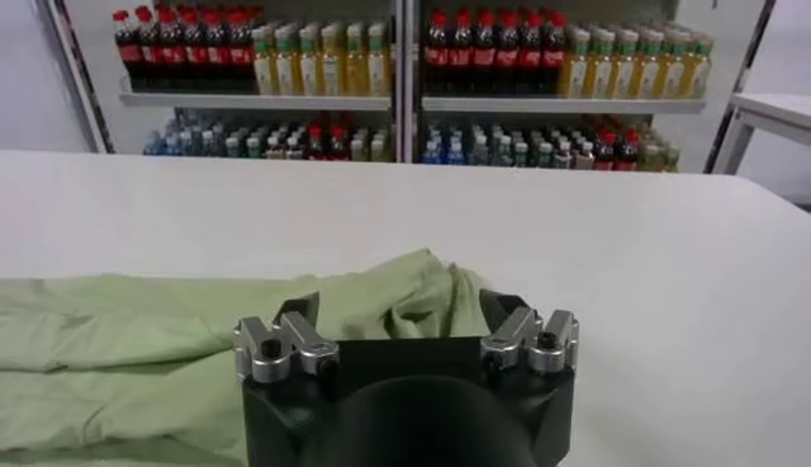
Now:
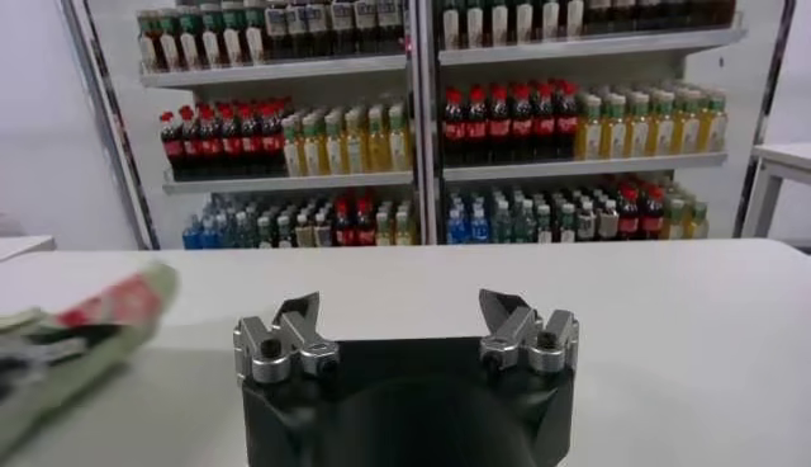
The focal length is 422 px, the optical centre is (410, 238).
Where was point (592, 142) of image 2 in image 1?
[576, 80]
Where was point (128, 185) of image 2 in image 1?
[80, 92]
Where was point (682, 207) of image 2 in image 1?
[656, 153]
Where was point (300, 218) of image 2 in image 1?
[271, 141]
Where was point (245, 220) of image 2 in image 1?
[211, 139]
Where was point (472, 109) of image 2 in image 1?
[456, 34]
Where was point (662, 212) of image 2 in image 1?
[636, 157]
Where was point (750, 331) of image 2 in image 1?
[710, 255]
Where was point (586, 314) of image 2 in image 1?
[557, 233]
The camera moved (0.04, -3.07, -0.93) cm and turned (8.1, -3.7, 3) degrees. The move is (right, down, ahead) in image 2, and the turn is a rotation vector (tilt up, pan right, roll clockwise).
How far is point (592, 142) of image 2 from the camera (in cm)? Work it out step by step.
Same point in image 1: (576, 80)
Lens distortion: small
Without the rotation = (576, 80) rotated by (-8.1, 3.7, -3) degrees = (593, 133)
Disparity in y = 133 − 142 = -9 px, too small to triangulate
Estimated depth ≈ 133.5 cm
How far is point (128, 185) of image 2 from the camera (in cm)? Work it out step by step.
Same point in image 1: (80, 92)
Lens distortion: small
Without the rotation = (80, 92) rotated by (-8.1, 3.7, -3) degrees = (127, 176)
Disparity in y = 176 − 185 = -9 px, too small to triangulate
Estimated depth ≈ 218.3 cm
